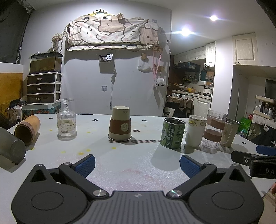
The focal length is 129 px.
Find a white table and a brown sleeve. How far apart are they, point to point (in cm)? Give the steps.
White table: pixel (138, 165), depth: about 29.1 cm
Brown sleeve: pixel (120, 123), depth: about 39.8 cm
Difference across the image: about 11.5 cm
Depth difference = 39.8 - 29.1 = 10.7 cm
Total distance = sqrt(difference across the image^2 + depth difference^2) = sqrt(11.5^2 + 10.7^2) = 15.7 cm
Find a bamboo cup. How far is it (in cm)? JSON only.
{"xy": [27, 130], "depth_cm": 29.5}
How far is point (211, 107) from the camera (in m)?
1.90
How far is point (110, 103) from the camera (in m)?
1.27
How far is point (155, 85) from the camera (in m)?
1.29
